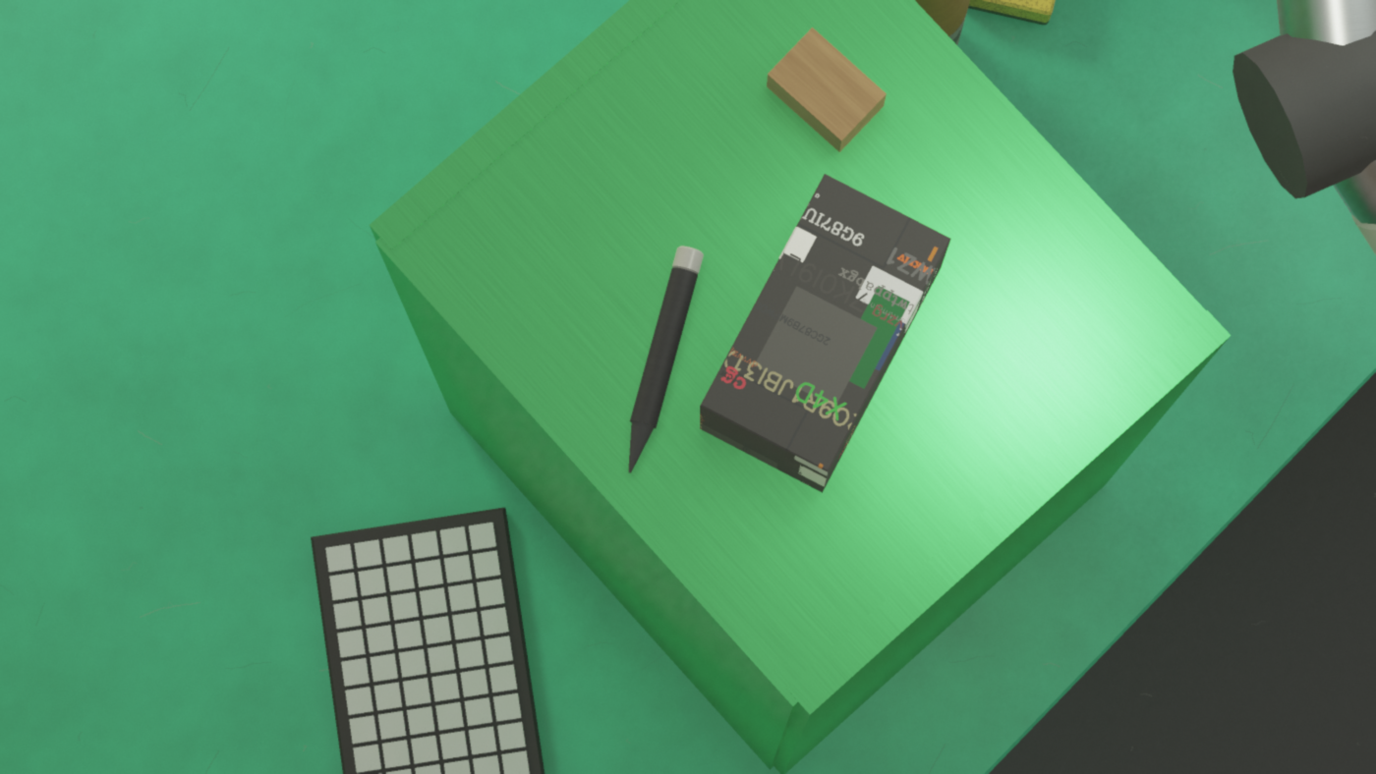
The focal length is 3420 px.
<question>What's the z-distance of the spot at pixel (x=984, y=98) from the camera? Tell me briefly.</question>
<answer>1.76 meters, roughly.</answer>
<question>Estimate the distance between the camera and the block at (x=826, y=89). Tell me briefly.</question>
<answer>The depth is 1.73 meters.</answer>
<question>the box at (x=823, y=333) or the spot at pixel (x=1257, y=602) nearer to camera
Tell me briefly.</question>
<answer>The box at (x=823, y=333), I think.</answer>
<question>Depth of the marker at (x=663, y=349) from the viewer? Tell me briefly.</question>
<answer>Roughly 1.72 meters from the viewpoint.</answer>
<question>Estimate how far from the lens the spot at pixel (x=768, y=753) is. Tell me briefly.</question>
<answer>Close to 2.14 meters.</answer>
